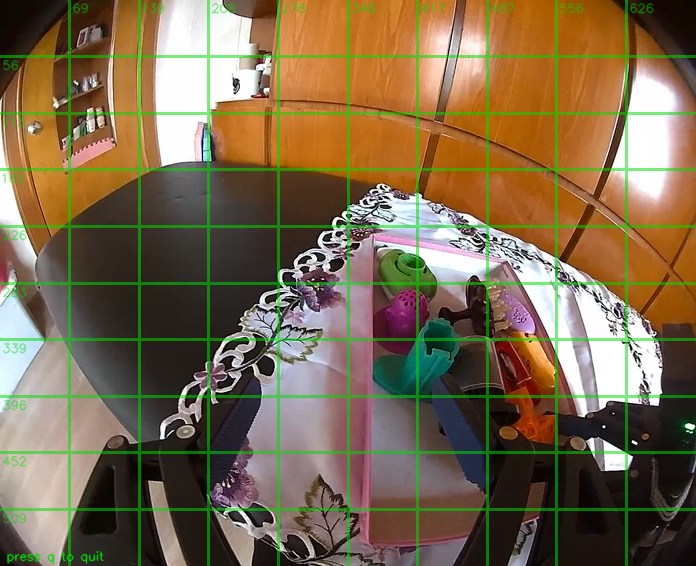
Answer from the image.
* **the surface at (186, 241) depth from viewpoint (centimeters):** 32.6
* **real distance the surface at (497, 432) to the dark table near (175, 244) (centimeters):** 40.5
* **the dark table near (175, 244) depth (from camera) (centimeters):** 31.9
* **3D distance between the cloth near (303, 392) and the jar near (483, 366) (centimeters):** 13.2
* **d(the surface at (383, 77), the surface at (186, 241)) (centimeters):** 47.1
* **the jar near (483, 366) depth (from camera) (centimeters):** 16.4
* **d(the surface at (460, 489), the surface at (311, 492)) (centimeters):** 10.4
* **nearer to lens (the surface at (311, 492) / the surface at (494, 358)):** surface at (311, 492)
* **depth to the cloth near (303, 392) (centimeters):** 19.3
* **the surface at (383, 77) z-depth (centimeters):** 38.3
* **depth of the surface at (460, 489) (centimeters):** 14.5
